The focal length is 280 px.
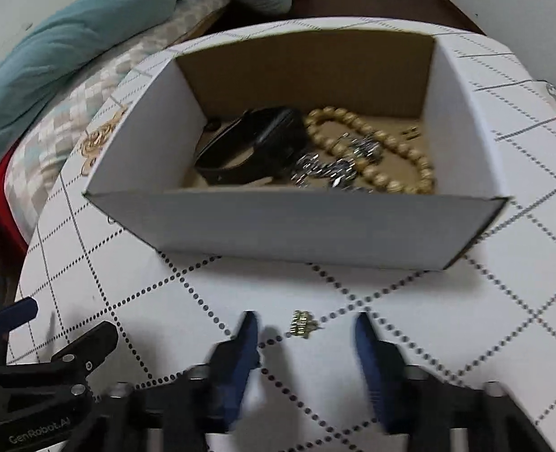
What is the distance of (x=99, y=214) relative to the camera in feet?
0.690

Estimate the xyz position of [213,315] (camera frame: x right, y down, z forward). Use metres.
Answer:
(-0.036, 0.049, 0.145)

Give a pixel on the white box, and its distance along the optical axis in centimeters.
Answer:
[299,225], 10.8 centimeters

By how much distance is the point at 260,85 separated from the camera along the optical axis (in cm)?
18.0

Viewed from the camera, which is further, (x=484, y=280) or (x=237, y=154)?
(x=237, y=154)

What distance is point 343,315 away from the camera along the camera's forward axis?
0.130m

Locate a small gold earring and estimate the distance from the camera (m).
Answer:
[303, 325], 0.131 m

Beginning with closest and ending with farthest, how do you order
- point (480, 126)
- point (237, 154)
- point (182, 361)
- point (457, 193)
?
point (480, 126)
point (457, 193)
point (182, 361)
point (237, 154)

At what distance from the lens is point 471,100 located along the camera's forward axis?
87 millimetres

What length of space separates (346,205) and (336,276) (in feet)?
0.205

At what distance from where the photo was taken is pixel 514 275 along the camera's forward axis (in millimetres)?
113

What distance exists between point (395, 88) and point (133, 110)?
166mm

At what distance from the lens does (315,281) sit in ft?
0.464

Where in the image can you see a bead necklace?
(376, 153)

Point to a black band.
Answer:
(249,149)

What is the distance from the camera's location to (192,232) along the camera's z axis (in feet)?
0.438

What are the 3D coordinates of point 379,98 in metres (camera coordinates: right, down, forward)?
(0.068, -0.090, 0.169)

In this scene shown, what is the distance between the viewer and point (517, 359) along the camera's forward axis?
9.2cm

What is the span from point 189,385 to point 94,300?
151 millimetres

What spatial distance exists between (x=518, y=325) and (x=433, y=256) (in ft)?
0.230

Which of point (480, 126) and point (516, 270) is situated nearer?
point (480, 126)
